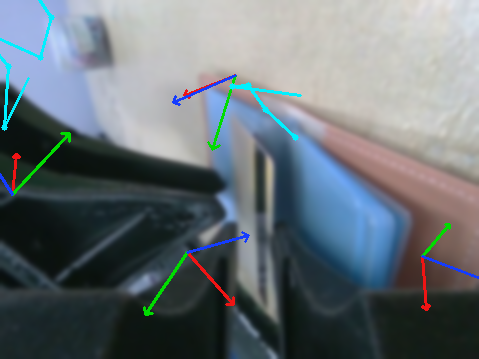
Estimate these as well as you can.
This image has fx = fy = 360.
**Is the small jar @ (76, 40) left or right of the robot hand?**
left

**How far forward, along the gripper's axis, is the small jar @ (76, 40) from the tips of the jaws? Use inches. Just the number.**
10.9

